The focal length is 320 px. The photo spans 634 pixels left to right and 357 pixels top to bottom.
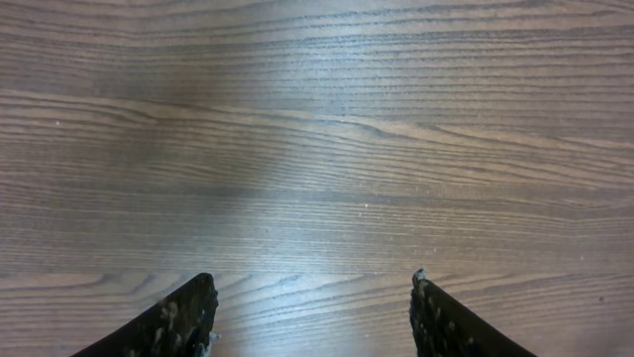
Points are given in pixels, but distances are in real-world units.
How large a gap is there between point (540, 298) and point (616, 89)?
0.823 ft

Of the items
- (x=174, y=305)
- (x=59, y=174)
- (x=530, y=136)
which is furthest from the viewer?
(x=530, y=136)

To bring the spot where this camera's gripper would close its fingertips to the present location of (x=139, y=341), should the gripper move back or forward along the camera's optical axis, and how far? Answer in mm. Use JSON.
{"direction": "back", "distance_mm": 37}

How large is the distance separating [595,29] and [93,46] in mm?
439

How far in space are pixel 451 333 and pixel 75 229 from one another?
324 millimetres

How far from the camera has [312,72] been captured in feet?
0.899

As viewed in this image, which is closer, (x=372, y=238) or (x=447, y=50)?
(x=447, y=50)

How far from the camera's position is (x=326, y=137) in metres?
0.293

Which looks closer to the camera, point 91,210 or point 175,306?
point 175,306

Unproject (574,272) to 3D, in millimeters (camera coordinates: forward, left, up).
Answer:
(390, -314, -114)

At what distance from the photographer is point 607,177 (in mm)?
355

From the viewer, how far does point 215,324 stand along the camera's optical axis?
0.334 meters

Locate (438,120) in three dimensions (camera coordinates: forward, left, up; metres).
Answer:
(0.304, -0.114, 0.056)

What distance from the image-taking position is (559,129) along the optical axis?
32.7 cm

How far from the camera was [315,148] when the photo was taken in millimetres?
294

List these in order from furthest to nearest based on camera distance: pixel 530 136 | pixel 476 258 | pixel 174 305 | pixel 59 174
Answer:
pixel 476 258, pixel 530 136, pixel 59 174, pixel 174 305

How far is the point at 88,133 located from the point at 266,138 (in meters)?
0.145

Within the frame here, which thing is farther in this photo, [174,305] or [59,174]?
[59,174]

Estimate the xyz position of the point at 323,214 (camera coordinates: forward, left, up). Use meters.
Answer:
(0.315, -0.005, -0.035)

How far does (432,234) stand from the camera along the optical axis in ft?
1.121

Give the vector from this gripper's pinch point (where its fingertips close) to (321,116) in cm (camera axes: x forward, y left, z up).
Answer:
(19.1, -0.4, 8.9)

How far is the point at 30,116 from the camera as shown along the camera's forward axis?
0.822ft

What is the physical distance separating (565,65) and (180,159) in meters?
0.370

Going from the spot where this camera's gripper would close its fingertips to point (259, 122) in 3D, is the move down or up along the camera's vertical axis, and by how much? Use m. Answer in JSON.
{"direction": "up", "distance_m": 0.083}

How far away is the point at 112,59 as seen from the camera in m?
0.248

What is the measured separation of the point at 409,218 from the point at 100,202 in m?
0.290

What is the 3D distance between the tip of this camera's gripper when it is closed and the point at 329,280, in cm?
25.5
